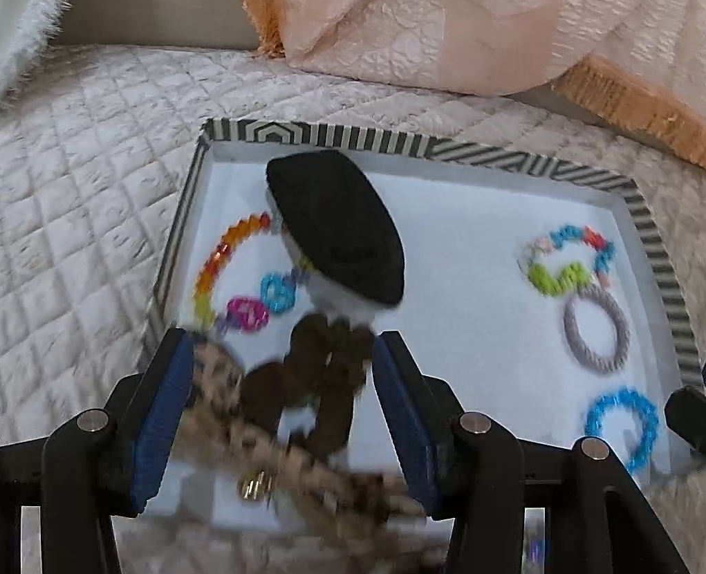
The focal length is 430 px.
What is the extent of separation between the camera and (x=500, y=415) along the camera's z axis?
21.8 centimetres

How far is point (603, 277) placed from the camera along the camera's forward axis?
0.889 feet

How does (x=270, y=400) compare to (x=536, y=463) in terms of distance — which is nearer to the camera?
(x=536, y=463)

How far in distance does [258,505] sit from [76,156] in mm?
270

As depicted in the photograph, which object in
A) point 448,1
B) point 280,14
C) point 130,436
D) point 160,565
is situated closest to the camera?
point 130,436

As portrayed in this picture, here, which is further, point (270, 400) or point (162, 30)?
point (162, 30)

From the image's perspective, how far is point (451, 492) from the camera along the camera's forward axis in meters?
0.072

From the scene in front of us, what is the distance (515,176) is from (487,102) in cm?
11.9

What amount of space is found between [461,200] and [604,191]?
5.22 inches

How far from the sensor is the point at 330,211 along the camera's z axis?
0.217 m

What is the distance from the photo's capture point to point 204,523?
169 mm

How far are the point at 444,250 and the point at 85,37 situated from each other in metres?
0.437

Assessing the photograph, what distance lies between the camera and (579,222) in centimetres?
29.7

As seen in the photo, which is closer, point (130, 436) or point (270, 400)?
point (130, 436)

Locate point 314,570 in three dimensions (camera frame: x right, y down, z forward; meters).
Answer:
(-0.012, 0.134, 0.168)

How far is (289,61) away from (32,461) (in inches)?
14.34

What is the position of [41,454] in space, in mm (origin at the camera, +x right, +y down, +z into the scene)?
(-60, 36, 64)

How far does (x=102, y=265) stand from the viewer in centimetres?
22.4

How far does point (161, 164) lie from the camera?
0.265 metres

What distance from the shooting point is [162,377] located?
90 mm

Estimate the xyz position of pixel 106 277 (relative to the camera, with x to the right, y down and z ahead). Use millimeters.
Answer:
(-144, -3, 221)

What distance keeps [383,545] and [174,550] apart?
98 millimetres

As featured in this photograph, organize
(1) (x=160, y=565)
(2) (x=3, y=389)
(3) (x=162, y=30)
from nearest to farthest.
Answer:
(1) (x=160, y=565) → (2) (x=3, y=389) → (3) (x=162, y=30)
